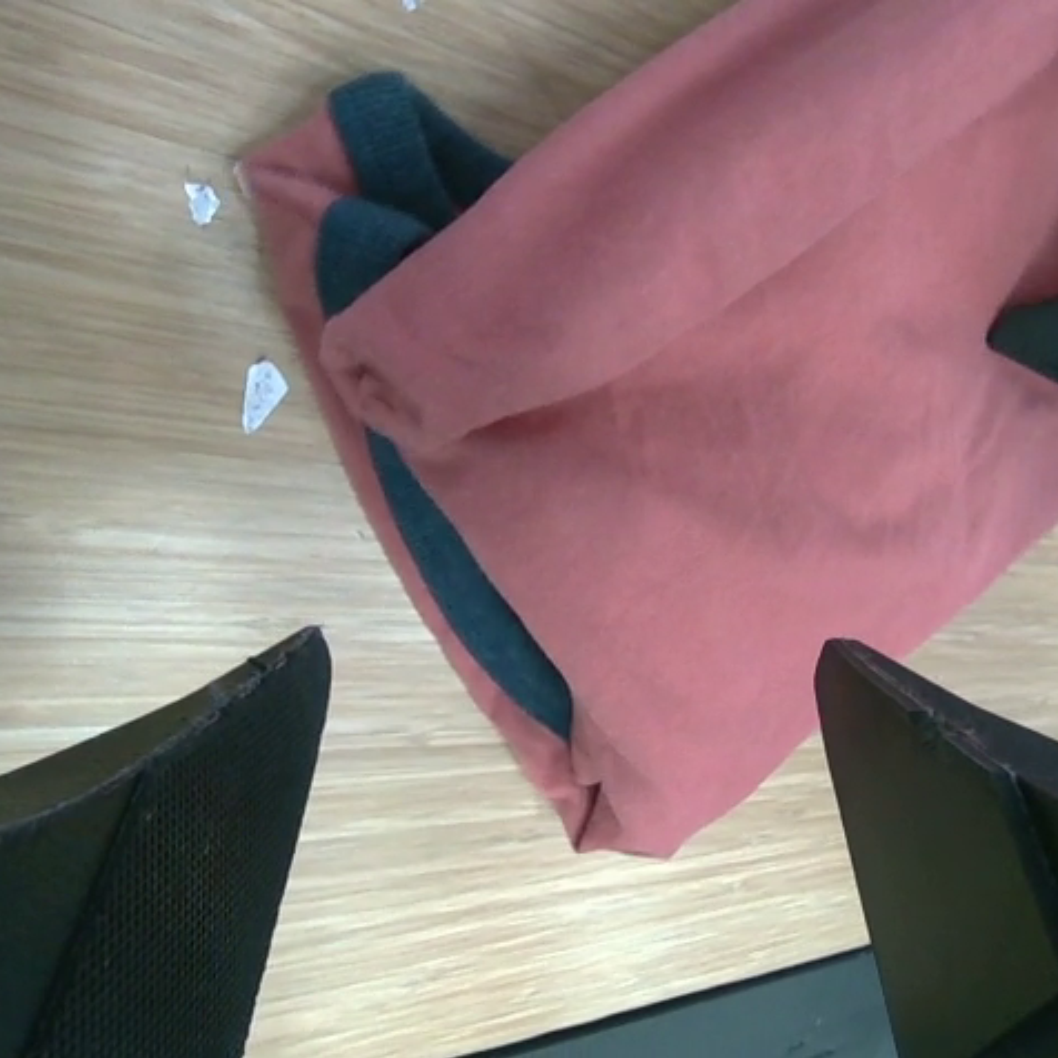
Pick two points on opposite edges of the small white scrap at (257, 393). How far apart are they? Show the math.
Actual span ≈ 1.2 cm
Edge pixels: (243, 414), (276, 369)
Span in pixels = √((276 − 243)² + (414 − 369)²) = 56 px
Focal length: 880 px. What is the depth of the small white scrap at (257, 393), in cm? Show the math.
Distance = focal length × actual span / span in pixels = 880 × 1.2 / 56 = 18.9 cm
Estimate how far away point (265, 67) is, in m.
0.174
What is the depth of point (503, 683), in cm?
23.8
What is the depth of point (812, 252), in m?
0.231
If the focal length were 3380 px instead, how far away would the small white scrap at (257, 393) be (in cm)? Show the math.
Distance = focal length × actual span / span in pixels = 3380 × 1.2 / 56 = 72.4 cm
